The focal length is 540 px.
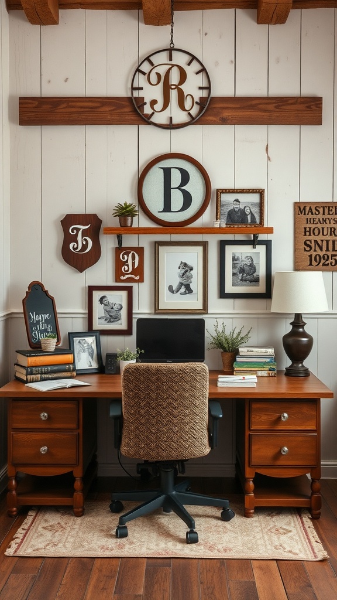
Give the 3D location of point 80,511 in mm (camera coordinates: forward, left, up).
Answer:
(2807, 458, -1098)

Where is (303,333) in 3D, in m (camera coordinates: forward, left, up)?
(3.10, -0.78, -0.19)

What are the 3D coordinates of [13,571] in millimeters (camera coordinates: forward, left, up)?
(2318, 665, -1166)

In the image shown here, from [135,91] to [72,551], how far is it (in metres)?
2.57

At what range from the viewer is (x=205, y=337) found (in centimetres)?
336

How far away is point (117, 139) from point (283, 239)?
1.20m

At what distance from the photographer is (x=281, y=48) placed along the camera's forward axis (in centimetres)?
328

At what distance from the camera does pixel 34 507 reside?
294 cm

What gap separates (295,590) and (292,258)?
73.1 inches

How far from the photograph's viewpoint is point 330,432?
339 centimetres

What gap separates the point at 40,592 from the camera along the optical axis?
2174 millimetres

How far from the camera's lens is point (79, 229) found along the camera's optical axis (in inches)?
131

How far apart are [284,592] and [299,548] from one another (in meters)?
0.37

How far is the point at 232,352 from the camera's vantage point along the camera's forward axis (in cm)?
323

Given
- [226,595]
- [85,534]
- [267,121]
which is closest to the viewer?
[226,595]

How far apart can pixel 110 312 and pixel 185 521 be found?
4.37ft

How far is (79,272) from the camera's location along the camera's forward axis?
3.35 meters

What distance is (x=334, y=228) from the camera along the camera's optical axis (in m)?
3.32

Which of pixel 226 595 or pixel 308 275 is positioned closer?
pixel 226 595

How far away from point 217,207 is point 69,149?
98 centimetres

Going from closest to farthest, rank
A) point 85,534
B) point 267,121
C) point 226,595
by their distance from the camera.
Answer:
point 226,595 < point 85,534 < point 267,121

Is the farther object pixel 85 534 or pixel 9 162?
pixel 9 162
